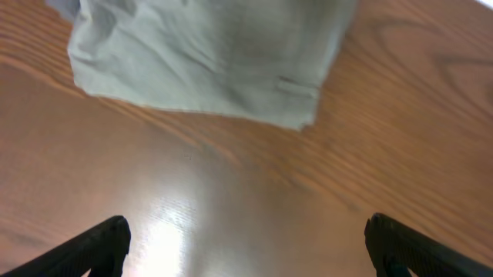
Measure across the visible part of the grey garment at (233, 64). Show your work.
True span ≈ 28.5 cm
Endpoints: (72, 64), (330, 64)
Span in the image = 330 - 72 = 258 px
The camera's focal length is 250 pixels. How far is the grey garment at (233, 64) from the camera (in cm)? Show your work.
Depth = focal length * true span / span in the image = 250 * 28.5 / 258 = 27.6 cm
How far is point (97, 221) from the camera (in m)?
0.327
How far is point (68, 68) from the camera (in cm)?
31.4
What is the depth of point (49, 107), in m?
0.314
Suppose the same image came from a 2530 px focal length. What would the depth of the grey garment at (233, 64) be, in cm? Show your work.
Depth = focal length * true span / span in the image = 2530 * 28.5 / 258 = 279.5 cm
